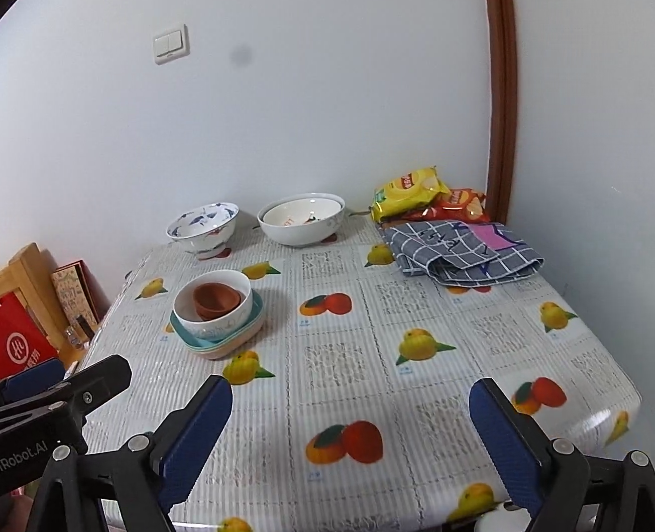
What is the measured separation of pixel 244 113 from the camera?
25.67 inches

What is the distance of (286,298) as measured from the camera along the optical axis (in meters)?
0.517

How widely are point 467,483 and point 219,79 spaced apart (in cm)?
84.5

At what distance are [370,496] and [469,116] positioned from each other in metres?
0.834

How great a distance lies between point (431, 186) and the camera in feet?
2.077

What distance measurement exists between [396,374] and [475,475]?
0.161 meters

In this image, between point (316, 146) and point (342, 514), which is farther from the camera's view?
point (316, 146)

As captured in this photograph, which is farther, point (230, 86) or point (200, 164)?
point (200, 164)

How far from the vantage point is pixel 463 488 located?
0.225m

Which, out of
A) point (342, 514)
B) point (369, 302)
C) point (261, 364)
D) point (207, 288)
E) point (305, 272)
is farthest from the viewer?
point (305, 272)

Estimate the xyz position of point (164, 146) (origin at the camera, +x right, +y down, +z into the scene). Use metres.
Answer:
(-0.411, -0.306, 0.661)

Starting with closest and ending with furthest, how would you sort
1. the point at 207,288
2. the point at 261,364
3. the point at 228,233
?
the point at 261,364 < the point at 207,288 < the point at 228,233

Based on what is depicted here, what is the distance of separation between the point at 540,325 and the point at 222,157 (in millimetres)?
750

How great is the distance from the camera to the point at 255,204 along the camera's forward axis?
0.769 m

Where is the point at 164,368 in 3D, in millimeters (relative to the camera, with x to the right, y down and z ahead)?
(-251, 149, 405)

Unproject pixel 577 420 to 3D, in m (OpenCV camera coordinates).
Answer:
(0.300, 0.180, 0.246)

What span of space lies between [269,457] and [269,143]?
650 millimetres

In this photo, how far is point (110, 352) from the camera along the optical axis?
0.442 metres

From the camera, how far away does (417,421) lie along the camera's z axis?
0.302 meters

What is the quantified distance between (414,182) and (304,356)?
1.531 ft

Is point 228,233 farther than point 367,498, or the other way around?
point 228,233

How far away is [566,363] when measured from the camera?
1.049ft

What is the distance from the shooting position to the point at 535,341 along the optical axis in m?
0.366
